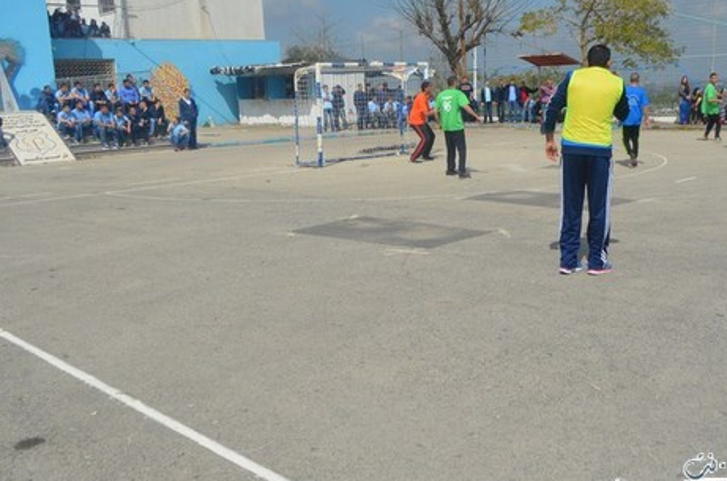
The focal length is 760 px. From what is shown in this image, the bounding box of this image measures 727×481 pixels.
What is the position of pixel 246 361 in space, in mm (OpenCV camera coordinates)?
(-776, 809, 5112)

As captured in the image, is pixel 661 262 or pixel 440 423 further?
pixel 661 262

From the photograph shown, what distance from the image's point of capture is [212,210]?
11.6m

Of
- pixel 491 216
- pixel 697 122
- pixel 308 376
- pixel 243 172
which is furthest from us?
pixel 697 122

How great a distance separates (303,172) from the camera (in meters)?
16.7

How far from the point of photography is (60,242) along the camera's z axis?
9.62m

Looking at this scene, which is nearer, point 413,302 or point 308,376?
point 308,376

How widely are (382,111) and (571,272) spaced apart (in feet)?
50.8

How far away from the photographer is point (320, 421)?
163 inches

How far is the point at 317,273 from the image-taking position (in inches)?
287

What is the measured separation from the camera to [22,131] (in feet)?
75.0

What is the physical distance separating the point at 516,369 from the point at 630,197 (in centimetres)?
708

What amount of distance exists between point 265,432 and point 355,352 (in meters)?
1.20

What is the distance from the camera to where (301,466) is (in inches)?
145

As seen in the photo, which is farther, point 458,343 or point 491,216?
point 491,216

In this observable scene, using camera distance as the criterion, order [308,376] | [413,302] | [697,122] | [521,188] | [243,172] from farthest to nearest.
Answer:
1. [697,122]
2. [243,172]
3. [521,188]
4. [413,302]
5. [308,376]

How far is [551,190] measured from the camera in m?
12.1

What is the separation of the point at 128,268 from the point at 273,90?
3140 centimetres

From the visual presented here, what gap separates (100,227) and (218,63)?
29.4m

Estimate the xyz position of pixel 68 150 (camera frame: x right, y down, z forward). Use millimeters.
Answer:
(-8744, -2678, 22869)

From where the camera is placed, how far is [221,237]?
30.9ft

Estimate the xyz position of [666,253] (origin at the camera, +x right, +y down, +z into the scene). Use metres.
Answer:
(3.01, 0.13, 7.39)

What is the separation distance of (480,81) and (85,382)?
118ft
